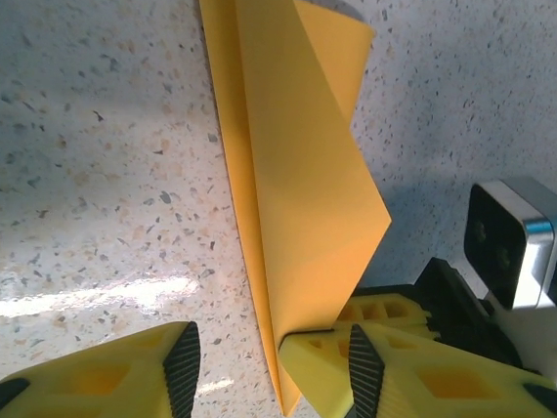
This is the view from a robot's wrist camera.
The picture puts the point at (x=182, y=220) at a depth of 0.137m.
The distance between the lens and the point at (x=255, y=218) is 0.152m.
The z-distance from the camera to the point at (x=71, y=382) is 0.064m.
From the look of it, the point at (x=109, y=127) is 0.111m from the camera.
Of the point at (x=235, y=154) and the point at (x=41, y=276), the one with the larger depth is the point at (x=235, y=154).
